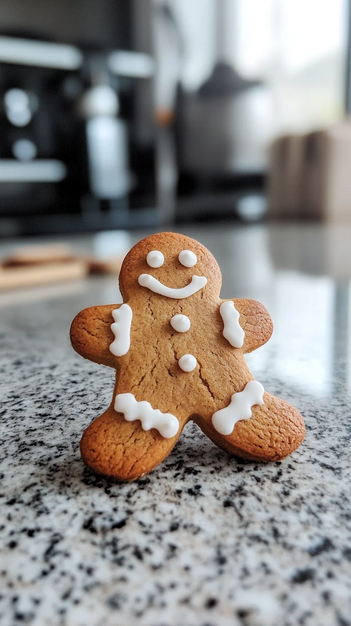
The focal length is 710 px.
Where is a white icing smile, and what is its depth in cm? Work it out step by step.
Pixel: (171, 290)
Edge pixels: (139, 284), (201, 288)
Span in pixels = √((201 − 139)² + (288 − 284)²) = 62 px
Physical span ≈ 2.4 cm
Distance = focal length × physical span / span in pixels = 710 × 2.4 / 62 = 27.5 cm
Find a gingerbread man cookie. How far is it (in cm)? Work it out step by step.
Pixel: (178, 364)
Edge pixels: (140, 242), (227, 451)
Span in pixels = √((227 − 140)² + (451 − 242)²) = 226 px
Physical span ≈ 8.2 cm
Distance = focal length × physical span / span in pixels = 710 × 8.2 / 226 = 25.8 cm
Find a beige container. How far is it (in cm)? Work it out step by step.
Pixel: (286, 176)
Edge pixels: (282, 218), (289, 134)
Span in pixels = √((289 − 282)² + (218 − 134)²) = 84 px
Physical span ≈ 19.2 cm
Distance = focal length × physical span / span in pixels = 710 × 19.2 / 84 = 162.3 cm
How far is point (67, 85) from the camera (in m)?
1.255
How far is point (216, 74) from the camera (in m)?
1.560
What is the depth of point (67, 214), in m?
1.320
